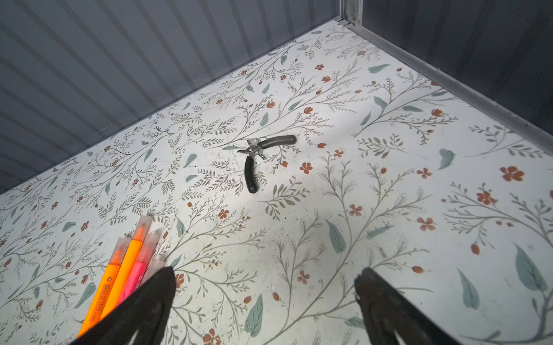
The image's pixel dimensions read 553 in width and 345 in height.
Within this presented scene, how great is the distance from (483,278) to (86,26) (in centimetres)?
66.0

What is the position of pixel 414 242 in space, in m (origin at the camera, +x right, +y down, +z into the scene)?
(0.140, 0.066, 0.182)

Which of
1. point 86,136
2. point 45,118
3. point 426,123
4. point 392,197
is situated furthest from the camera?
point 86,136

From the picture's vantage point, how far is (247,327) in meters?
0.19

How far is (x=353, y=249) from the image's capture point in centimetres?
19.5

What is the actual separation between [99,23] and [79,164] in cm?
30.1

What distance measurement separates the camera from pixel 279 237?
0.23 m

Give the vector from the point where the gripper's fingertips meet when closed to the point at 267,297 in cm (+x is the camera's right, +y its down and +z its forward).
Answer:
(0.2, 7.3, 10.3)

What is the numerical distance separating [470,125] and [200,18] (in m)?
0.49

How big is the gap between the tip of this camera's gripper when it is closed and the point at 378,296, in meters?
0.05

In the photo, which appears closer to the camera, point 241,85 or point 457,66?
point 457,66

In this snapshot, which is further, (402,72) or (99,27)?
(99,27)

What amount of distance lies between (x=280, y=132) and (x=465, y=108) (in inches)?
9.13

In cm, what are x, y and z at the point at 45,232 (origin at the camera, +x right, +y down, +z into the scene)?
(-42.5, 11.5, 37.2)

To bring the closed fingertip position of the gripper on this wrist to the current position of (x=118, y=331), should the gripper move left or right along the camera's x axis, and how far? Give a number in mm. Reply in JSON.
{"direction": "left", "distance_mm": 44}

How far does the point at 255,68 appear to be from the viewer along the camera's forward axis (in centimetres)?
44.1

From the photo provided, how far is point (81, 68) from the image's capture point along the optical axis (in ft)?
1.37

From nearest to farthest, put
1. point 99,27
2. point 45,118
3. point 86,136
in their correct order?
point 99,27 → point 45,118 → point 86,136

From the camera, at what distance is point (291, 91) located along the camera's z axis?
35.6 centimetres

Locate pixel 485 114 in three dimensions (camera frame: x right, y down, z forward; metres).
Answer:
(0.252, -0.058, 0.222)

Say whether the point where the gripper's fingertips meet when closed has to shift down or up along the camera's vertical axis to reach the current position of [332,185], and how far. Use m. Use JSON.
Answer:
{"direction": "up", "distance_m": 0.031}

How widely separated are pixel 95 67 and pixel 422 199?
62.7 centimetres

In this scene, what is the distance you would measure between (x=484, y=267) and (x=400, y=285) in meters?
0.07

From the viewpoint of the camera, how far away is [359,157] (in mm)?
245

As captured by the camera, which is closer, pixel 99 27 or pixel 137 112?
pixel 99 27

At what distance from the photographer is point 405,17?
1.147ft

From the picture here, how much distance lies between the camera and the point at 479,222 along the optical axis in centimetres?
17.4
